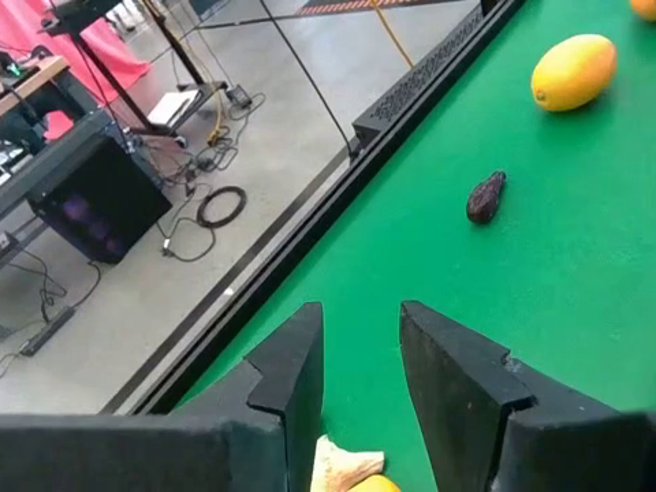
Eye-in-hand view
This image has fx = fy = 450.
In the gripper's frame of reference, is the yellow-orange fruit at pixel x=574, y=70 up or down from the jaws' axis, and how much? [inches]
up 2.8
